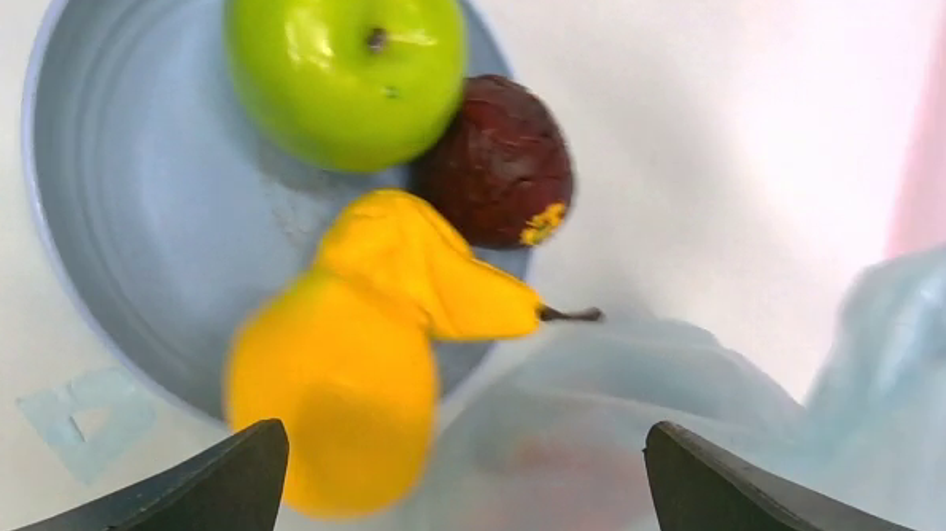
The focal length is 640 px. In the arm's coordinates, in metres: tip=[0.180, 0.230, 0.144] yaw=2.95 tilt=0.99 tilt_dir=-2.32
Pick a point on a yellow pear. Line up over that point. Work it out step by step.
Yellow pear: at (333, 360)
Spot straight below the gripper: (357, 398)
Gap right in the picture ≈ -0.005 m
Gap up in the picture ≈ 0.011 m
Picture right, in the arm's axes = (cos(yaw), sin(yaw)) = (cos(2.95), sin(2.95)) = (-0.982, 0.190)
Picture up, in the arm's axes = (-sin(yaw), cos(yaw)) = (-0.190, -0.982)
Move = gap right × picture right + gap up × picture up = -0.005 × (-0.982, 0.190) + 0.011 × (-0.190, -0.982) = (0.003, -0.012) m
Target = tip + move = (0.180, 0.230) + (0.003, -0.012) = (0.183, 0.218) m
Length of the move = √(0.003² + (-0.012)²) = 0.012 m
Lined up already (within 0.02 m)? 0.012 < 0.02, so yes
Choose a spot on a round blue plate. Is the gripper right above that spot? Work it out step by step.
Round blue plate: at (174, 217)
Spot straight below the gripper: (357, 398)
Gap right in the picture ≈ -0.029 m
Gap up in the picture ≈ 0.057 m
Picture right, in the arm's axes = (cos(yaw), sin(yaw)) = (cos(2.95), sin(2.95)) = (-0.982, 0.190)
Picture up, in the arm's axes = (-sin(yaw), cos(yaw)) = (-0.190, -0.982)
Move = gap right × picture right + gap up × picture up = -0.029 × (-0.982, 0.190) + 0.057 × (-0.190, -0.982) = (0.018, -0.061) m
Target = tip + move = (0.180, 0.230) + (0.018, -0.061) = (0.198, 0.169) m
Length of the move = √(0.018² + (-0.061)²) = 0.064 m
Lined up (within 0.02 m)? 0.064 ≥ 0.02, so no
